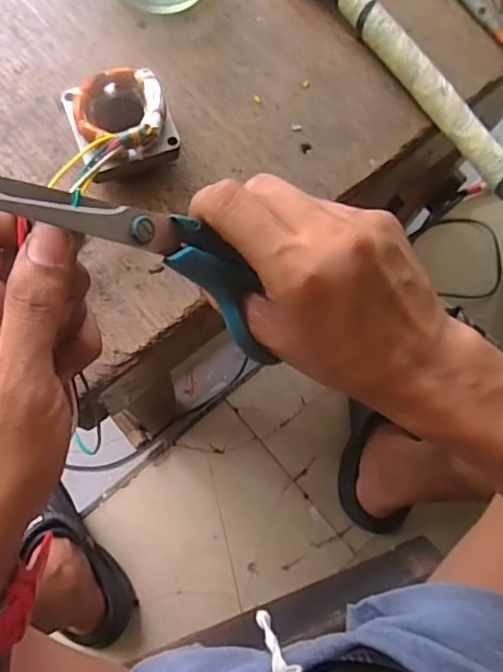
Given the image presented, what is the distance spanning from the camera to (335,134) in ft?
1.278

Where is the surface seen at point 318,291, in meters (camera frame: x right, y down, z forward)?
(0.026, -0.018, 0.236)

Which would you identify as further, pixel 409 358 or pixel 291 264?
pixel 409 358

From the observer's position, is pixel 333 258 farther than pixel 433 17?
No

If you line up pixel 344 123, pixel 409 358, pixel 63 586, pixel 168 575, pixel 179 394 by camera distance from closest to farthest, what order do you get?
pixel 409 358
pixel 344 123
pixel 63 586
pixel 168 575
pixel 179 394

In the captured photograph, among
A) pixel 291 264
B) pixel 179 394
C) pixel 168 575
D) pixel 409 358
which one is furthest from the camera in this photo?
pixel 179 394

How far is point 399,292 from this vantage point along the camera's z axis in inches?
10.04

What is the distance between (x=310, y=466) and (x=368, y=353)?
59.5 cm

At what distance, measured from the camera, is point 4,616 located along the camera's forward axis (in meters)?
0.230

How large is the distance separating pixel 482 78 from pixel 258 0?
0.170m

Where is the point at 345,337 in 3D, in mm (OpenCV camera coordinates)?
(39, 0, 249)

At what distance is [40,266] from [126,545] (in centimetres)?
64.6

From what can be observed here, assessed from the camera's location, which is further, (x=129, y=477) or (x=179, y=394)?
(x=179, y=394)

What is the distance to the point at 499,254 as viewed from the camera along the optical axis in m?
0.935

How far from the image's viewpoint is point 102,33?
39.1 centimetres

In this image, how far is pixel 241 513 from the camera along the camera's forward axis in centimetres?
79.7

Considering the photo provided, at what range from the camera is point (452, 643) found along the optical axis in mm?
422

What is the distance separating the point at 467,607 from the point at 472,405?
223mm

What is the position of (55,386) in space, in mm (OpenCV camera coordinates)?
(-74, 19, 209)

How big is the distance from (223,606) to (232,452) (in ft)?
0.648

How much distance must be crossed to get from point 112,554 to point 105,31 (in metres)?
0.637

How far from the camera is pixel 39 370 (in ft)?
0.659

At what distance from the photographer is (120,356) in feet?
1.106
